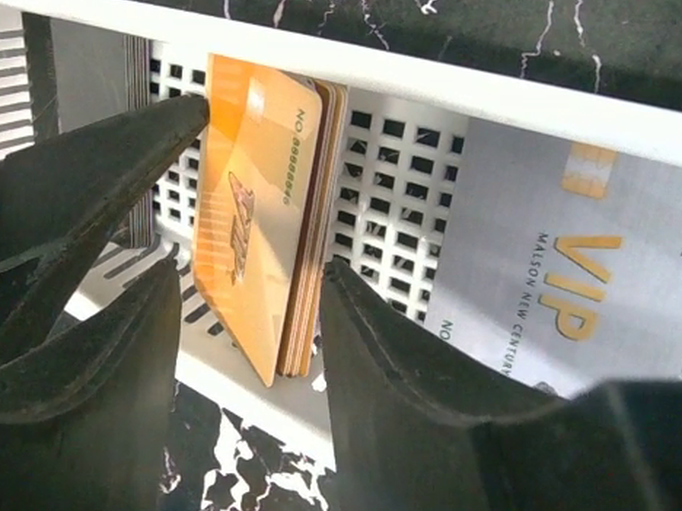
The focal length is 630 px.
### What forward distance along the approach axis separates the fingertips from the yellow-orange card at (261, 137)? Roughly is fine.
About 4 cm

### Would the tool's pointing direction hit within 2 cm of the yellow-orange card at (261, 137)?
Yes

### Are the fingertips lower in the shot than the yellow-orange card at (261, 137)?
Yes

